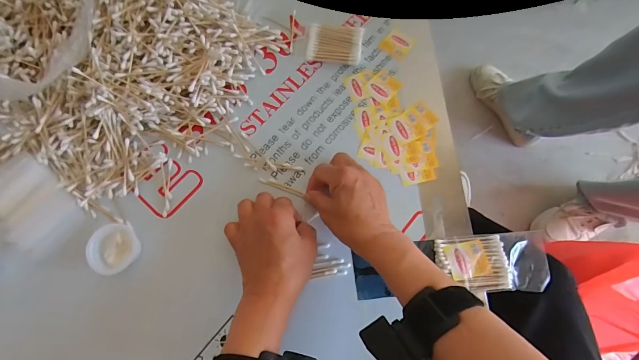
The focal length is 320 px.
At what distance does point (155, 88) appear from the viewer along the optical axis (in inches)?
15.29

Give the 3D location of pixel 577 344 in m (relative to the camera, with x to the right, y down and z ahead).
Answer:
(0.260, 0.166, 0.326)

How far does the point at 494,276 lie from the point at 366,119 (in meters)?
0.239

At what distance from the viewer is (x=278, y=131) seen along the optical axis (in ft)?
1.403

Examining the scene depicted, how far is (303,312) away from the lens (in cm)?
34.8

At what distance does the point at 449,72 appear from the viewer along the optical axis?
3.360 ft

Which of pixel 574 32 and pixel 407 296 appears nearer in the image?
pixel 407 296

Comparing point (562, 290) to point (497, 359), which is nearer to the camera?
point (497, 359)

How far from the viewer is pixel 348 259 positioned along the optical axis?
379 mm

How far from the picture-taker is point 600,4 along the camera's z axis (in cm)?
104.9

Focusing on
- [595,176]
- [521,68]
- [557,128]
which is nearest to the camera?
[557,128]

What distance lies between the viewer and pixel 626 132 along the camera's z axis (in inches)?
36.38

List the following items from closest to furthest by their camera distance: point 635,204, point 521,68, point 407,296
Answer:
point 407,296, point 635,204, point 521,68

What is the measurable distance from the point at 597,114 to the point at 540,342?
570mm

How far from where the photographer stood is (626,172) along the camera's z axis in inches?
34.55

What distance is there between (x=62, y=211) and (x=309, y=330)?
1.040ft

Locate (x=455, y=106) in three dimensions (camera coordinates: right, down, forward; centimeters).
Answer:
(43.1, -23.2, 102.3)

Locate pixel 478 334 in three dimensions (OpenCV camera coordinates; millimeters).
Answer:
(115, 112, 234)

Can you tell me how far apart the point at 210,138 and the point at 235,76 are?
0.282 ft

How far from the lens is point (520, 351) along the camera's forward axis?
0.731 feet

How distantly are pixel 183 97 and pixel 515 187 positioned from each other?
843 millimetres

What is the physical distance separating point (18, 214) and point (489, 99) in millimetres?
1031

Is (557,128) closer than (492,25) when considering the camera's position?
Yes
